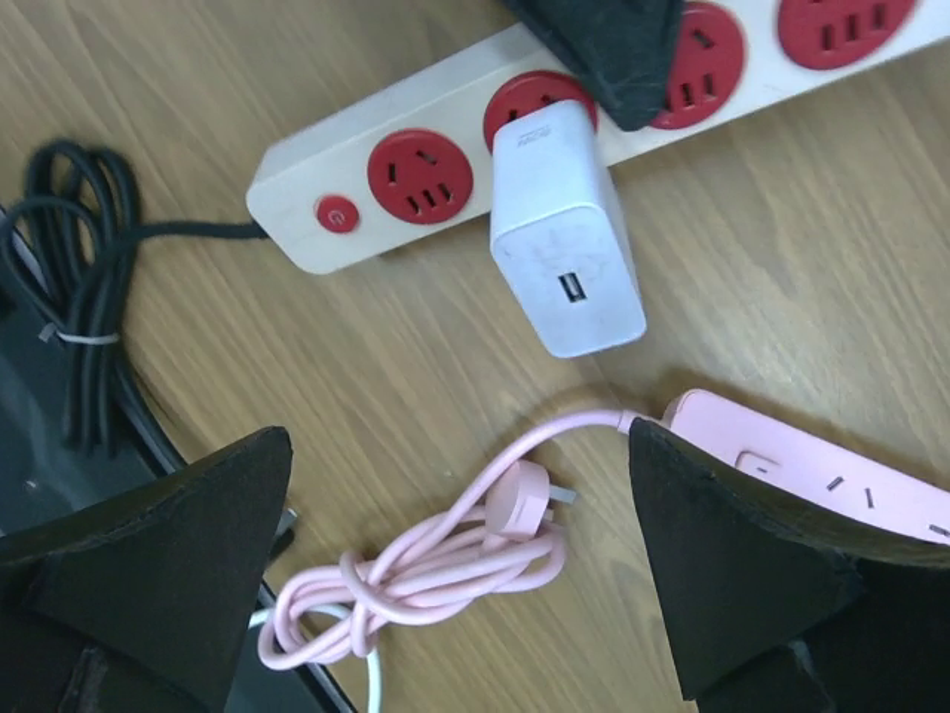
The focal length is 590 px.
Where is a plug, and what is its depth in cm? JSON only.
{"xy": [567, 238], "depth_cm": 14.7}
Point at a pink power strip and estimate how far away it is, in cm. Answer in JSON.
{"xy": [831, 476], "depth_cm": 22.5}
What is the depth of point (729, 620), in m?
0.088
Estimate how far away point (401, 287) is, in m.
0.278
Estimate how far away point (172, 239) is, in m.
0.300
